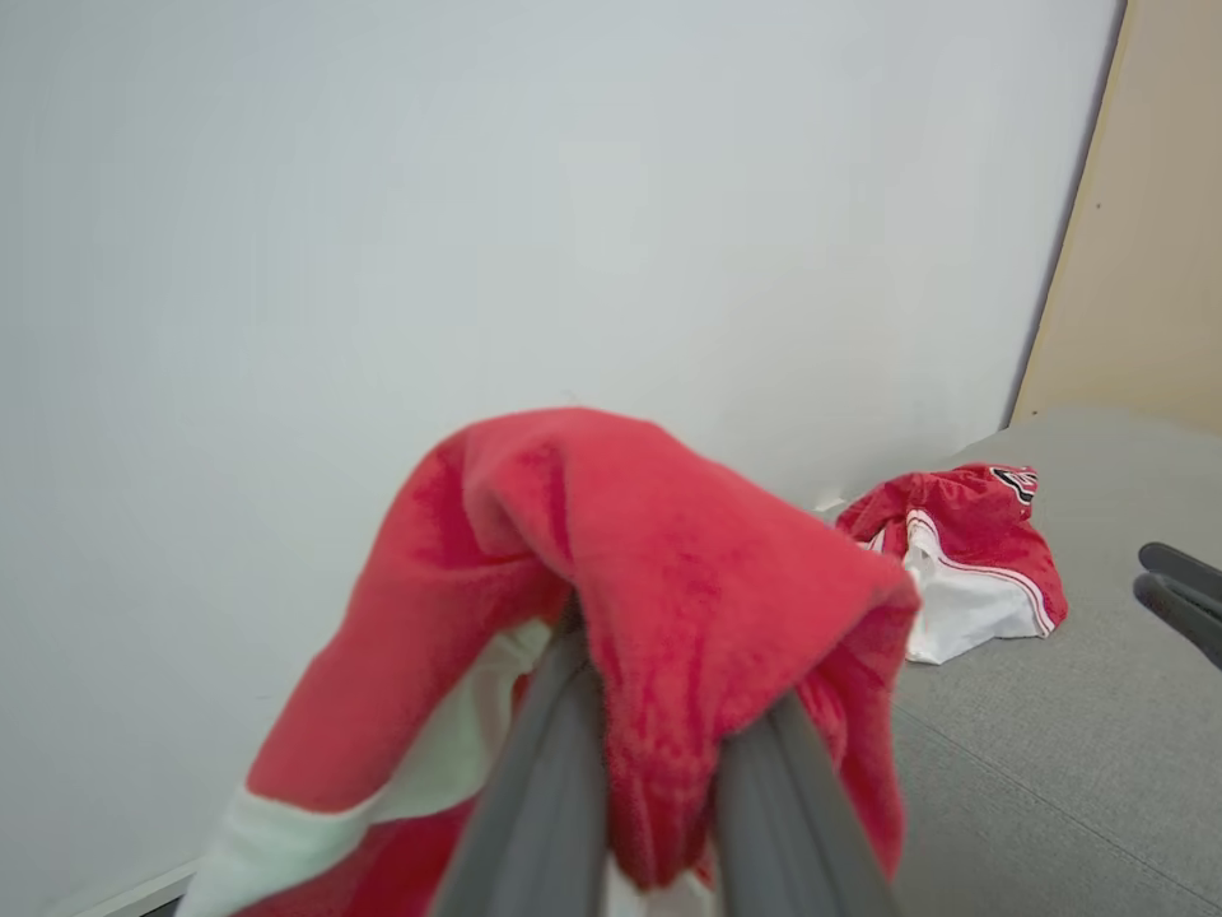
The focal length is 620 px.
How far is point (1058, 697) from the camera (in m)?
0.453
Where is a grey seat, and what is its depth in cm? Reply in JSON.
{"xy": [1113, 791], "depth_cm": 39.5}
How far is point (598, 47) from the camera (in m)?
0.567
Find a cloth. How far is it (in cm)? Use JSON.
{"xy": [942, 520], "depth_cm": 52.6}
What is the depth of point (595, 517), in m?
0.080
